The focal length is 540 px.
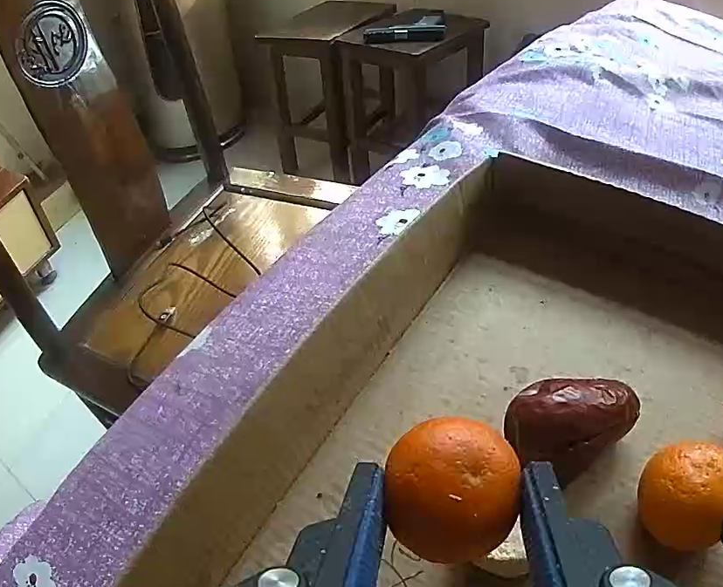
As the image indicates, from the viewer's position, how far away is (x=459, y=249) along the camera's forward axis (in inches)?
9.46

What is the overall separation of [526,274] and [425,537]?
15.4cm

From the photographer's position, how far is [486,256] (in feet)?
0.796

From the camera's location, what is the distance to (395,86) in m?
1.468

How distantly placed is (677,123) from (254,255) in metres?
0.491

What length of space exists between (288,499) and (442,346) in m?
0.084

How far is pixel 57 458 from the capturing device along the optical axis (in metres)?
1.051

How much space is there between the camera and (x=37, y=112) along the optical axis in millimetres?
504

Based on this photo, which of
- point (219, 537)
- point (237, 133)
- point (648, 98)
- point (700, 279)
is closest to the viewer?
point (219, 537)

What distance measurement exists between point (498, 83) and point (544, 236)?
0.186 meters

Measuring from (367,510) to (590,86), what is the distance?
0.373 metres

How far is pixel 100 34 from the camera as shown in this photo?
5.003 ft

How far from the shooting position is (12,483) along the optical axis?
1.013 metres

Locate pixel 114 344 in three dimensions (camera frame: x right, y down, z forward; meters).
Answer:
(-0.293, 0.054, 0.584)

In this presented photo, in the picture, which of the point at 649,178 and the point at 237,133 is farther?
the point at 237,133

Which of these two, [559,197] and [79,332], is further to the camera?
[79,332]

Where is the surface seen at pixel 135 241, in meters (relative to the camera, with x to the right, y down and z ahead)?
(-0.304, -0.073, 0.673)

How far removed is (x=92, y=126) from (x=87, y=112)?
0.75 inches

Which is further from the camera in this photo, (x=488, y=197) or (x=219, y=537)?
(x=488, y=197)

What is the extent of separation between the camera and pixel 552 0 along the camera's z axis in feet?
3.935

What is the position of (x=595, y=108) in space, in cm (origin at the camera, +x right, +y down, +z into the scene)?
(16.1, -13.6, 34.0)

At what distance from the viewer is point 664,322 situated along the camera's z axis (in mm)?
206

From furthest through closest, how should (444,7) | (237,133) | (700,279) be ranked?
(237,133) > (444,7) > (700,279)
